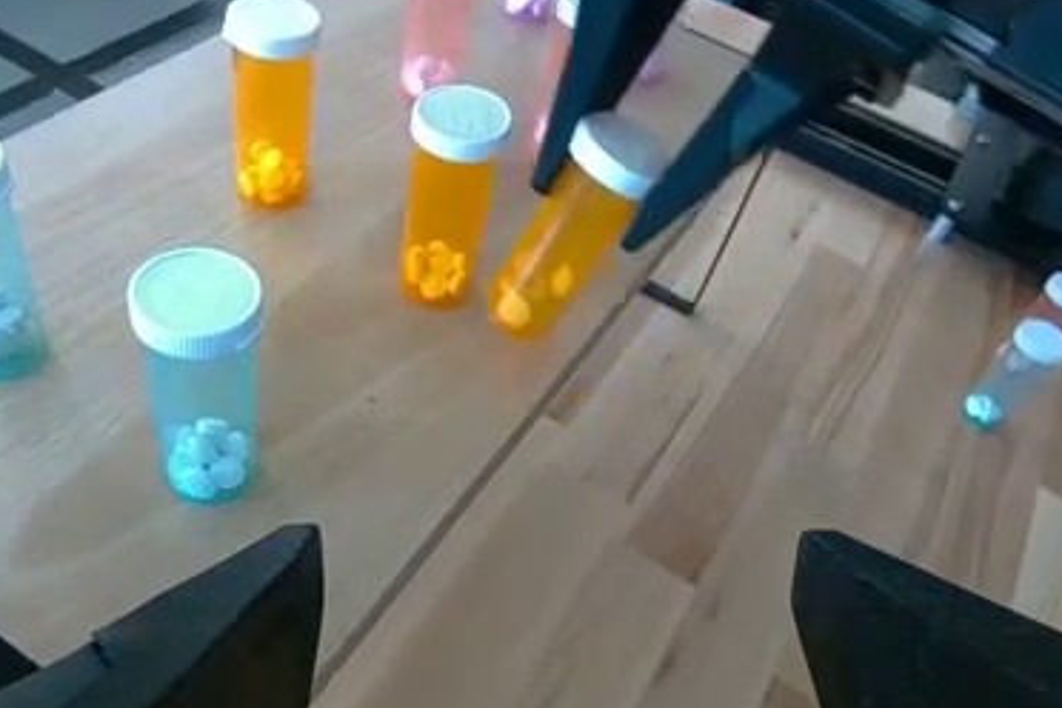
Input: Compared with panning right, does panning the camera left carry more or less chance of the white cap at [192, 289] blocking the middle of the view?
Output: more
Input: To set a sponge in the opposite half of the image from the white cap at [192, 289], should the robot put it in the right or left half?
Output: right
